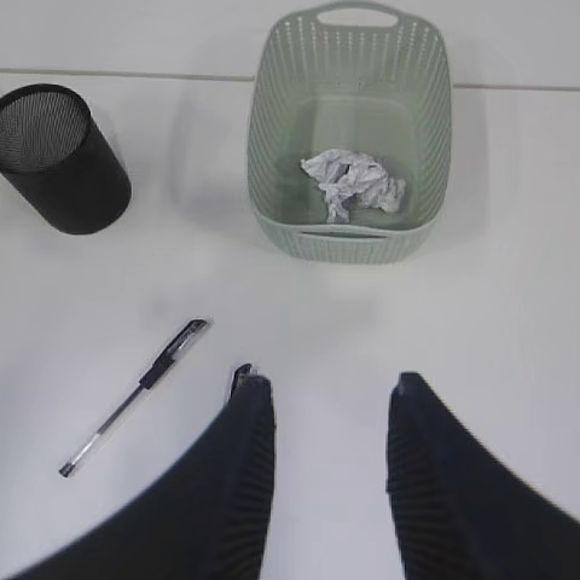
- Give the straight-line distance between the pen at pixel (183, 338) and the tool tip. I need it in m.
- 0.372 m, roughly.
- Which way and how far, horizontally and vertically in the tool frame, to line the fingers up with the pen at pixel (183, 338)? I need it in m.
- Go 0.109 m left and 0.174 m down.
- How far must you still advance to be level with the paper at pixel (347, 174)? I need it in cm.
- The paper at pixel (347, 174): 38.0 cm.
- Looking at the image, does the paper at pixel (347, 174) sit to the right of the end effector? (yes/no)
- Yes.
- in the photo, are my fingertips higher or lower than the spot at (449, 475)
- In the photo, the fingertips appear higher than the spot at (449, 475).
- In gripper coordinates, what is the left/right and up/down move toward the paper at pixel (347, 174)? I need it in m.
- Move 0.024 m right and 0.060 m down.
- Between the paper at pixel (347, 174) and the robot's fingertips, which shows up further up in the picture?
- In the picture, the paper at pixel (347, 174) appears further up.
